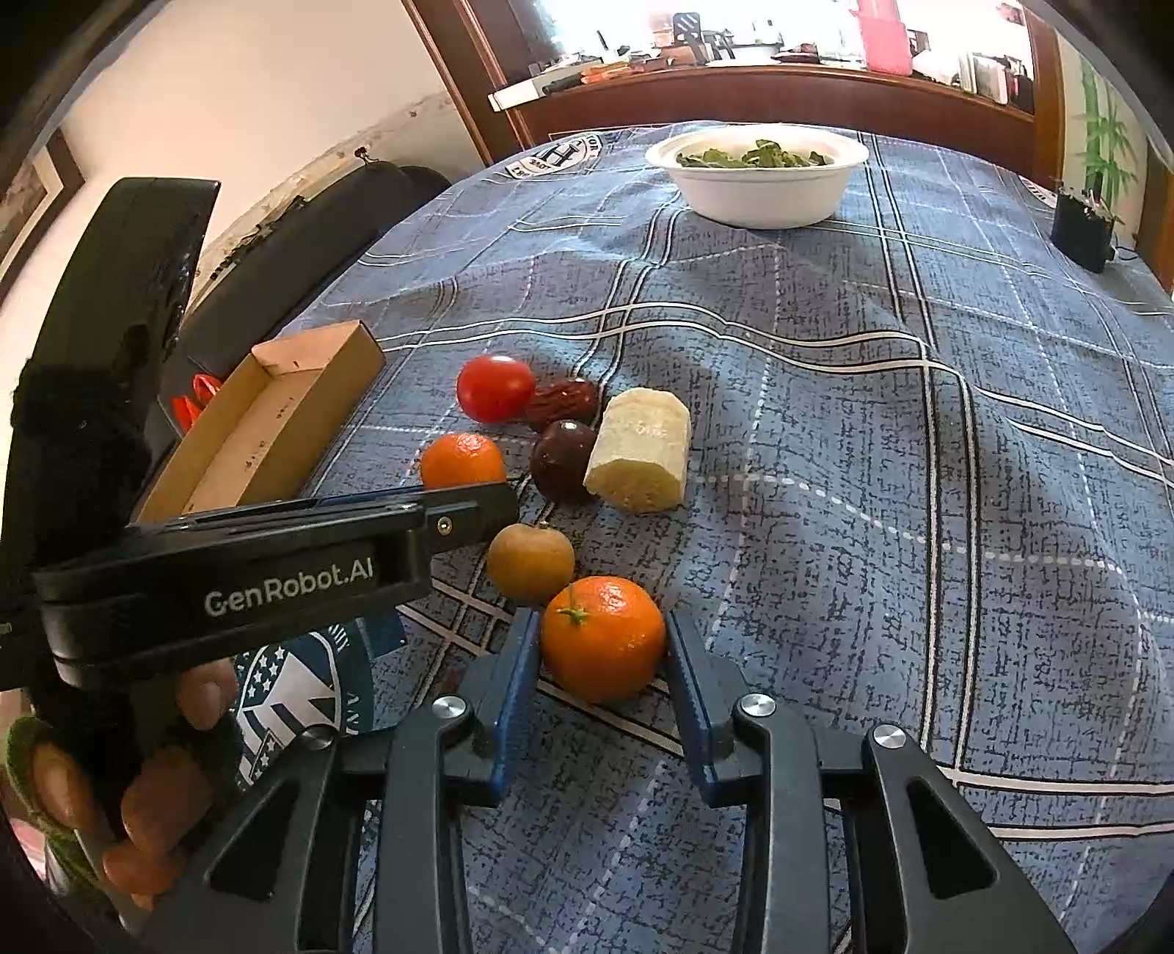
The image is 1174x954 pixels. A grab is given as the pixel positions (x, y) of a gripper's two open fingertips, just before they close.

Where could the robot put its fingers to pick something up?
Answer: [[613, 569], [666, 385]]

